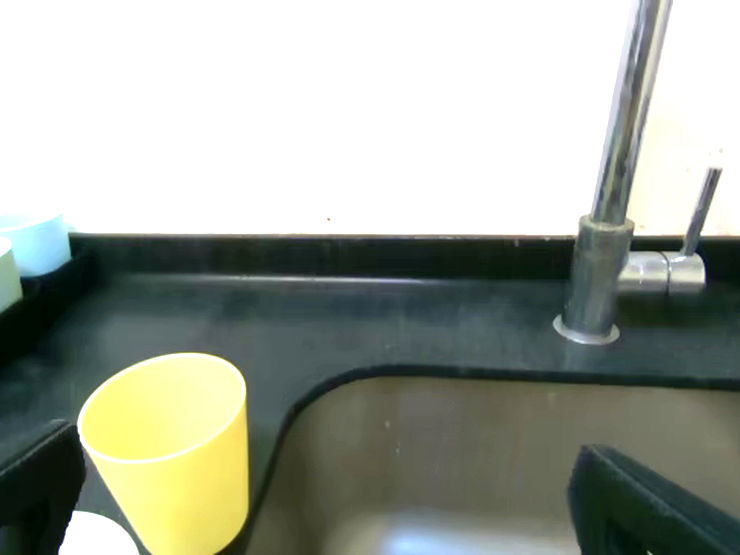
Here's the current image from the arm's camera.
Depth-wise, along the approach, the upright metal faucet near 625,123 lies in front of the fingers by 27.8 centimetres.
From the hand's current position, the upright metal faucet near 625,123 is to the right.
